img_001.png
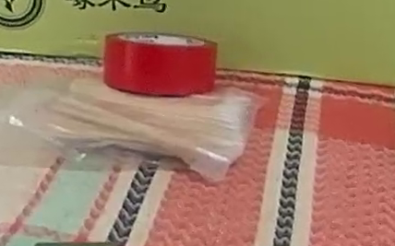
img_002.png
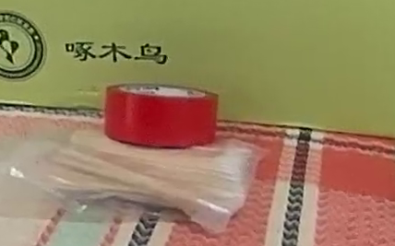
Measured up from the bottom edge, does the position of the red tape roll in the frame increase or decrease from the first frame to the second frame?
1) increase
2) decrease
2)
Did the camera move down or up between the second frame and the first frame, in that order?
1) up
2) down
2)
